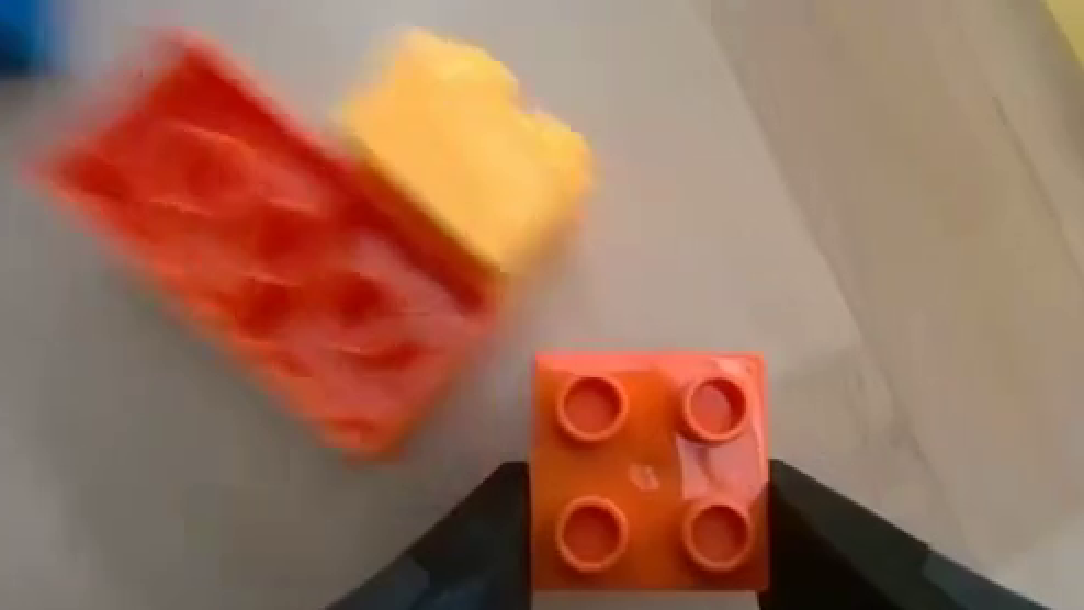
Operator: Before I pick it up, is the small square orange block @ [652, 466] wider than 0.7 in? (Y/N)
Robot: Y
